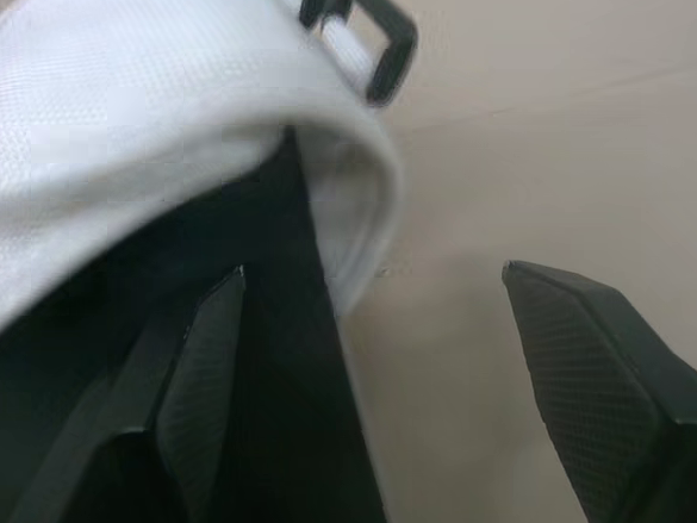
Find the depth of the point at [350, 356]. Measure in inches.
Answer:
4.0
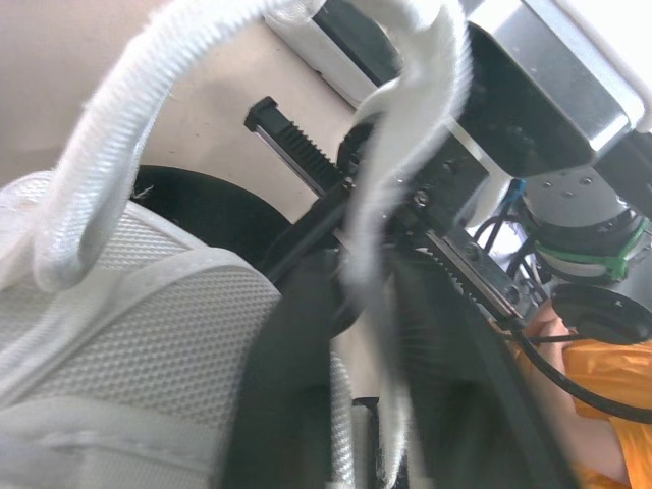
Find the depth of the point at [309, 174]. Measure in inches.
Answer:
5.6
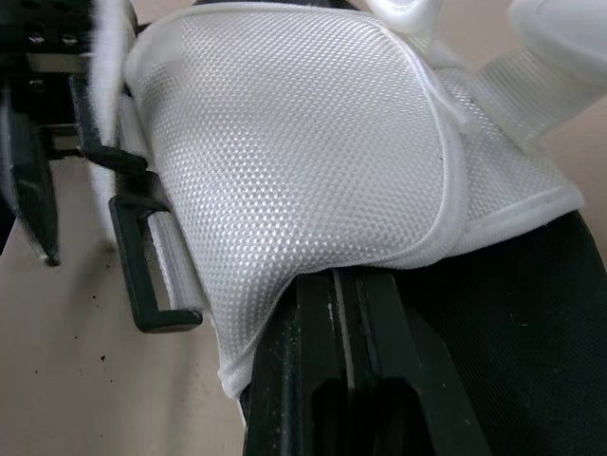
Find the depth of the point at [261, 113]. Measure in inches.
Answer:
3.6
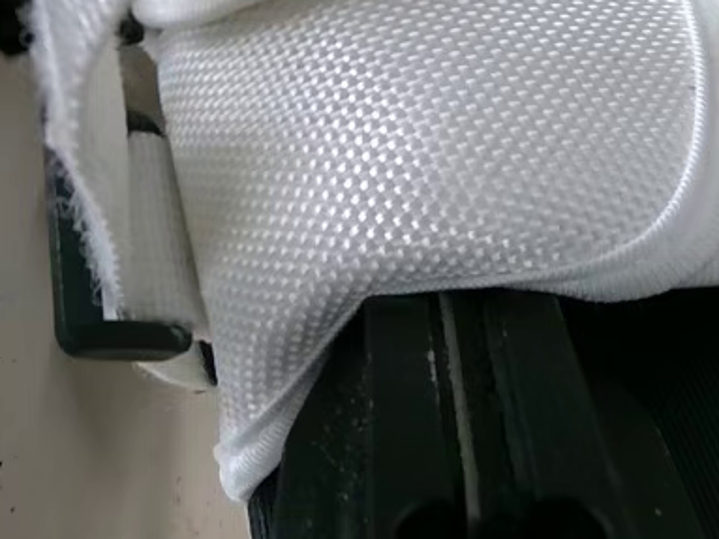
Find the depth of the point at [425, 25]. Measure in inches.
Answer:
3.4
